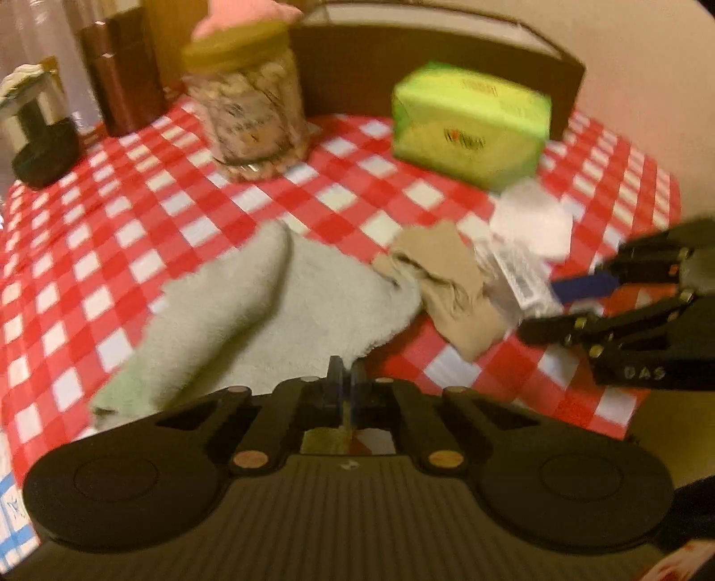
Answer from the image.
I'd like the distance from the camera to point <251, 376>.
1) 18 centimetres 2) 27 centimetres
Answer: 1
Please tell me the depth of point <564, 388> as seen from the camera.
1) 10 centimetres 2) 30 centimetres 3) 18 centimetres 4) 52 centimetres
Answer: 3
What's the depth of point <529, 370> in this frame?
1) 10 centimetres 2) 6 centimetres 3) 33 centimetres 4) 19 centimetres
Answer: 4
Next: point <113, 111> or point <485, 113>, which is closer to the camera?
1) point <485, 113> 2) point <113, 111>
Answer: 1
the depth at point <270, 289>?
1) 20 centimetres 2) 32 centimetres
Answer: 1
